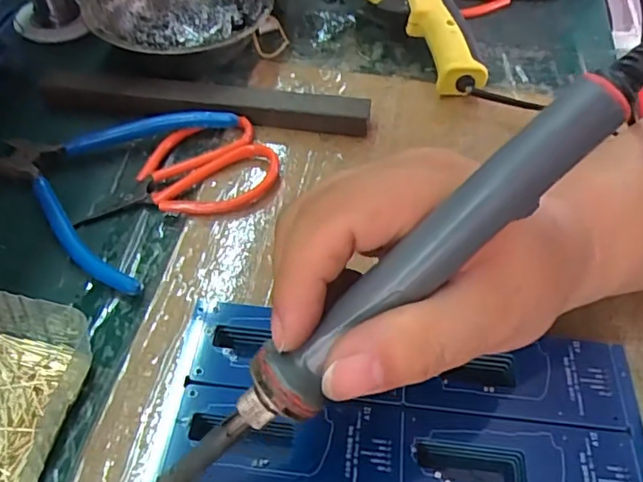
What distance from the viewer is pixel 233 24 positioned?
0.407m

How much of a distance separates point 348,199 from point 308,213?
0.013 meters

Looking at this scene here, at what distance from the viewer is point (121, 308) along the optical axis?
283 millimetres

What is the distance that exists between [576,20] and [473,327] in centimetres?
38.5

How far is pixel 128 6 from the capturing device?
0.420 meters

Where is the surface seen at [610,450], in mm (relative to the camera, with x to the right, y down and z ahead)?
(113, 82, 221)

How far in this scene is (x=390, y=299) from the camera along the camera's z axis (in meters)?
0.170

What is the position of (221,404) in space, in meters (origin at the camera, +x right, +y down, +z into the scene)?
(-0.041, 0.067, 0.231)

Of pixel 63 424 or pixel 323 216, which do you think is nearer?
pixel 323 216

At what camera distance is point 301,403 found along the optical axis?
0.563 feet

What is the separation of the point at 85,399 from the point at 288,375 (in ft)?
0.427

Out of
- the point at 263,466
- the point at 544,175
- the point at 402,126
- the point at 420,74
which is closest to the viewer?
the point at 544,175

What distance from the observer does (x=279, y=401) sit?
0.172 meters

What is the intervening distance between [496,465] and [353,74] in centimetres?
27.6

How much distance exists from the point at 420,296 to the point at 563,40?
35.1 cm

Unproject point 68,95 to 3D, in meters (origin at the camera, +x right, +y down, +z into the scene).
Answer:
(-0.168, -0.096, 0.374)

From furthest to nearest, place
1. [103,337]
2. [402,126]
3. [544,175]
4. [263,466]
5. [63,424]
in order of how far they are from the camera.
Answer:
[402,126] > [103,337] > [63,424] > [263,466] > [544,175]

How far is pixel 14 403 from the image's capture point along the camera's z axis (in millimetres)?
244

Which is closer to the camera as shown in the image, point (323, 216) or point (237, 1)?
point (323, 216)

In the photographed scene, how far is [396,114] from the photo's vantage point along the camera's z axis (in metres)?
0.375

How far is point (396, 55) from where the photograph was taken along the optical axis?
16.46 inches

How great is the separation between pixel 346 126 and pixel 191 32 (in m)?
0.137

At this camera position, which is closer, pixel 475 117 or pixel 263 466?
pixel 263 466
